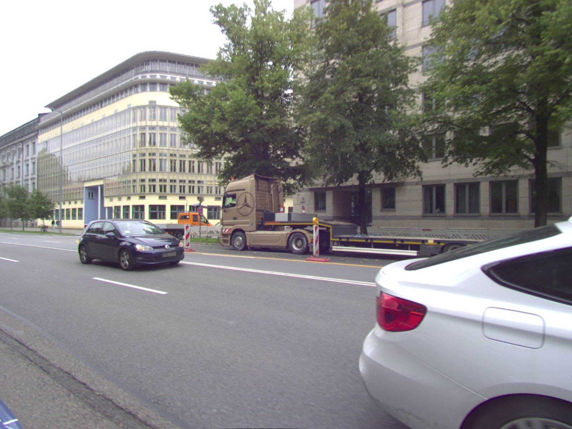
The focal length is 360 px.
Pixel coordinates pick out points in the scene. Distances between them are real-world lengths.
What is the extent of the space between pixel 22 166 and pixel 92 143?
35.2m

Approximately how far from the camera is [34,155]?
2858 inches

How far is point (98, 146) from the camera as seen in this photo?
176 ft

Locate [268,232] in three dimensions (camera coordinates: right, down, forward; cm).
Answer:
(-86, 82, 1682)

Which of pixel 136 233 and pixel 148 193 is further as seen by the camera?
pixel 148 193

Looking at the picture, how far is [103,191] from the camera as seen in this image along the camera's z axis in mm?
58221

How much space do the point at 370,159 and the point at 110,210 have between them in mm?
45963

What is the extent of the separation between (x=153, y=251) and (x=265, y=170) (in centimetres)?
1132

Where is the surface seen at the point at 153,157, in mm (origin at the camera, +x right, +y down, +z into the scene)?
(-17832, -7486, 46745)

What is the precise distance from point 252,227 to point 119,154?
3938cm

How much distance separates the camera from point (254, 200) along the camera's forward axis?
1750 centimetres

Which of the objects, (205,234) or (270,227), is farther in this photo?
(205,234)

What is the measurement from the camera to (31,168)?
72.6 meters

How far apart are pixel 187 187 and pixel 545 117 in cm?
4093

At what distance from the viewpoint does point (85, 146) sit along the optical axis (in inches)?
2223

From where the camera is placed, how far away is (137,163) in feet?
154

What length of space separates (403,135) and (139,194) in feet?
127

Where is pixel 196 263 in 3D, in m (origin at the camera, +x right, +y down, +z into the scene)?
(-3.17, 1.68, 12.39)

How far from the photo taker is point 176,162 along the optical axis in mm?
47618

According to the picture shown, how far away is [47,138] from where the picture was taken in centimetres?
6697

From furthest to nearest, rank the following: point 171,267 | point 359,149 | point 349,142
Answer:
1. point 359,149
2. point 349,142
3. point 171,267

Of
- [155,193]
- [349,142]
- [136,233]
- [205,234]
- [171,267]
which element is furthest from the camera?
[155,193]

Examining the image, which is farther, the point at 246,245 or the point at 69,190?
the point at 69,190
